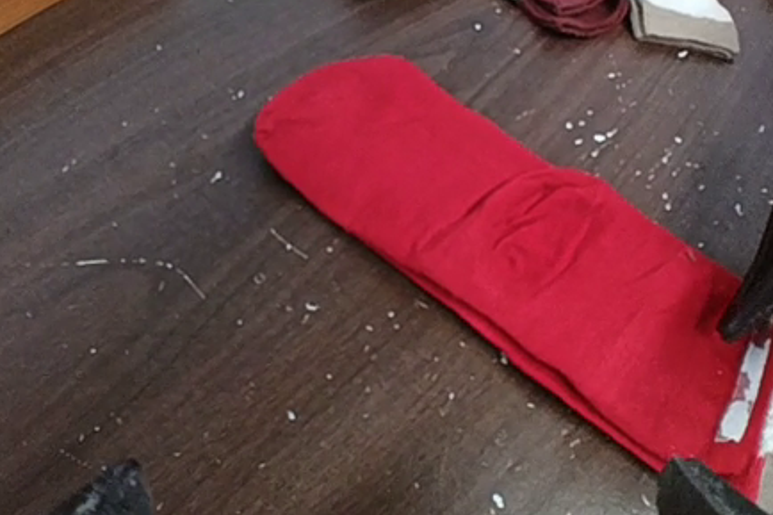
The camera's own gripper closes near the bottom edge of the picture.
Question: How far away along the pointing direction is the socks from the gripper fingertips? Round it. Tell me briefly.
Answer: Estimated 12 cm.

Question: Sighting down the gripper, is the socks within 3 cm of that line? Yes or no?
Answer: no

